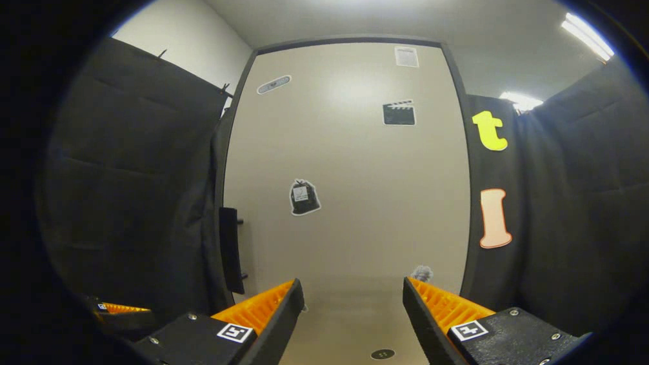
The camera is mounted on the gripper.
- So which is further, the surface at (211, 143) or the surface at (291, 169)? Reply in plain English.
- I'd go with the surface at (211, 143).
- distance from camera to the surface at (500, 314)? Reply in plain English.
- It's about 5.0 cm away.
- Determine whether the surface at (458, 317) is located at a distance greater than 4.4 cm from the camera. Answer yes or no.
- Yes
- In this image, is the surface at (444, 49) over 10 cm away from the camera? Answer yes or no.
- Yes
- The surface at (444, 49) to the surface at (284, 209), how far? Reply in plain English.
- It comes to 41.5 cm.
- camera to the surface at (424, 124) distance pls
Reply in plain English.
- Somewhere near 24.7 cm.
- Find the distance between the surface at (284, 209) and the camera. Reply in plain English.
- Close to 27.4 cm.
